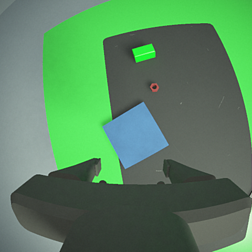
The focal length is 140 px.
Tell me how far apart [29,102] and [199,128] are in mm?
1618

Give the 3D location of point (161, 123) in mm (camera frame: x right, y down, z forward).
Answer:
(59, -5, 226)

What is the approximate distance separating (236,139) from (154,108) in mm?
161

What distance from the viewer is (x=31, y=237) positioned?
1210 millimetres

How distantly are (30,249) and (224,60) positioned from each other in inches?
110.68

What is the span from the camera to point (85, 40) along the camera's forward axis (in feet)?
0.889

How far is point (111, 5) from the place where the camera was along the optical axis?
10.58 inches

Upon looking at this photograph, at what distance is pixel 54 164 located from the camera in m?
1.162

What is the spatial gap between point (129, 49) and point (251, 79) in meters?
0.256

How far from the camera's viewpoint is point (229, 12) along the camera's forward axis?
206 millimetres

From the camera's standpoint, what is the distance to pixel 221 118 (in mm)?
205

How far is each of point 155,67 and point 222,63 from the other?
0.135m

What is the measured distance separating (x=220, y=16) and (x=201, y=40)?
117 millimetres

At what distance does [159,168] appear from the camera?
22.1cm

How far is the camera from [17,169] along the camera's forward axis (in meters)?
1.279

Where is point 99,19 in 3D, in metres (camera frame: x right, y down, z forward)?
(-0.066, -0.257, 0.270)

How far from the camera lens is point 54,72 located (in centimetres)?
28.0

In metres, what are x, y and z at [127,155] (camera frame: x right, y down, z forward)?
(0.003, 0.047, 0.227)
